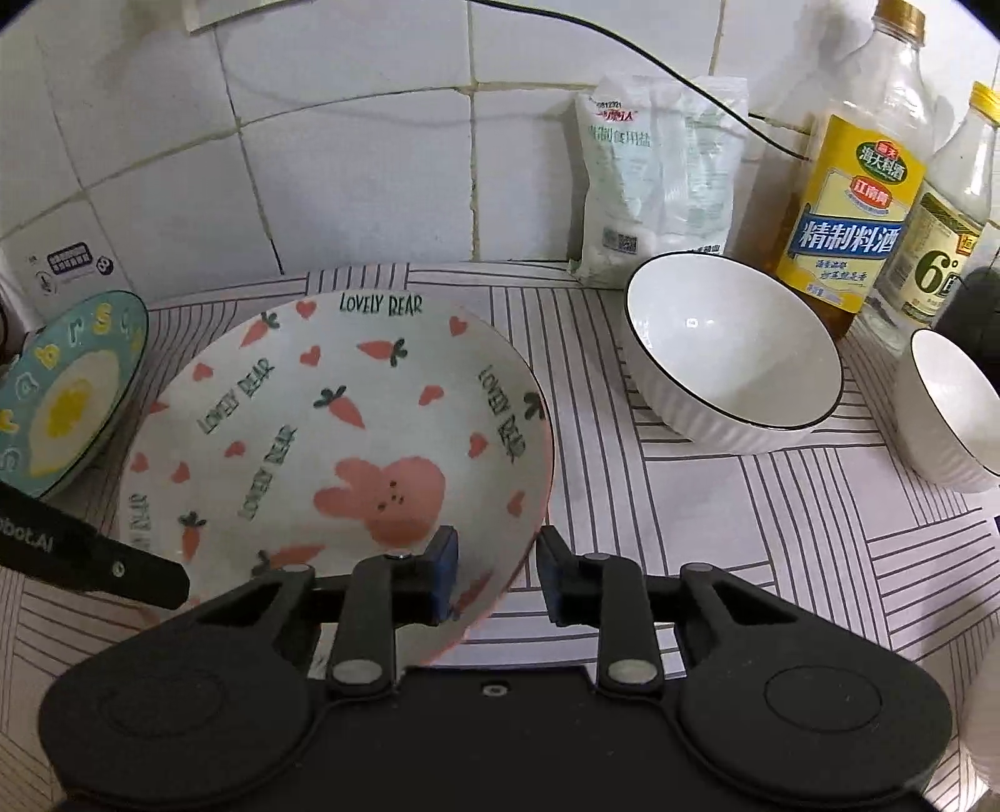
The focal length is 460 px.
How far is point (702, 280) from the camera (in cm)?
23.1
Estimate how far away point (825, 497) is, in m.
0.209
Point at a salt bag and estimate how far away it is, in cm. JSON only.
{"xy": [657, 175], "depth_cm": 22.0}
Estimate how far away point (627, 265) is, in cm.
26.6
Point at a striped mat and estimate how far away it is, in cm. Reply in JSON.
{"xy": [782, 519], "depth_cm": 20.3}
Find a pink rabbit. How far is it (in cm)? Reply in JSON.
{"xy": [401, 502], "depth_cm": 18.1}
